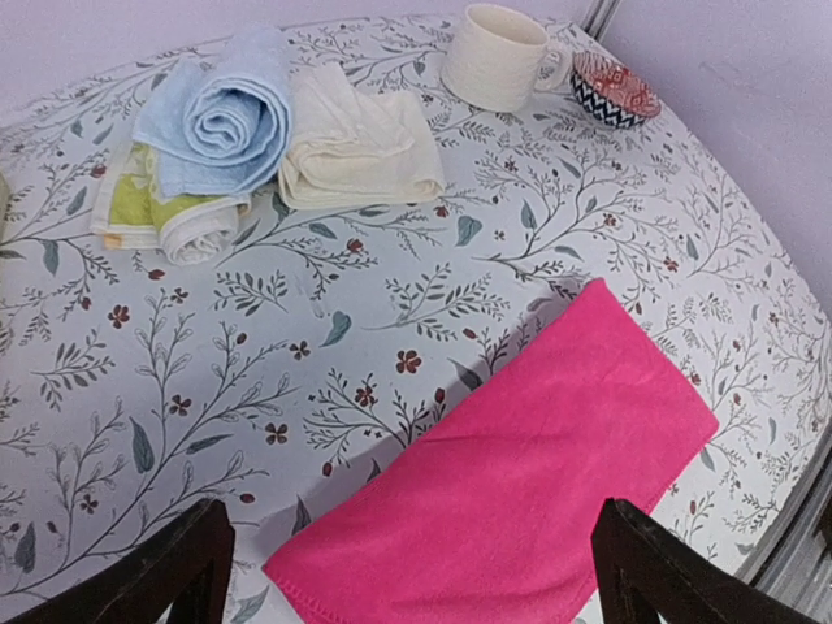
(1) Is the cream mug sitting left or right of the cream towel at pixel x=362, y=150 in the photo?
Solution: right
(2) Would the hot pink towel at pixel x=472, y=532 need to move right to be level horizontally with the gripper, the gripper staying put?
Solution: no
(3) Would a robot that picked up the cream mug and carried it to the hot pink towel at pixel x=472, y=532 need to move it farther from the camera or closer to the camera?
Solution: closer
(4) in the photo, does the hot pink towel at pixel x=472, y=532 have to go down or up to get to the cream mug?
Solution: up
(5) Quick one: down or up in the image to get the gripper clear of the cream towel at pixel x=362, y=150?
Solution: down
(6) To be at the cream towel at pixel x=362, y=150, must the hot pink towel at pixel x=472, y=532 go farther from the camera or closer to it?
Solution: farther
